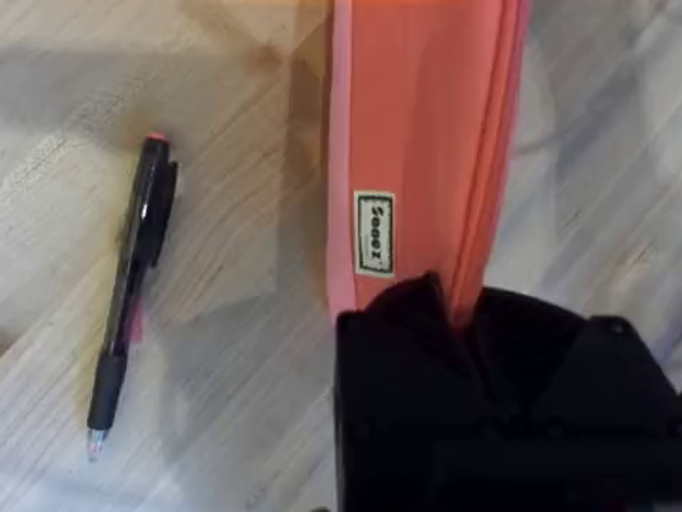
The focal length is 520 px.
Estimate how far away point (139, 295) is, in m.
0.23
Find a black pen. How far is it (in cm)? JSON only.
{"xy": [134, 290], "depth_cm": 22.4}
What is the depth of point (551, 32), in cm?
29.1
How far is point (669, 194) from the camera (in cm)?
34.4
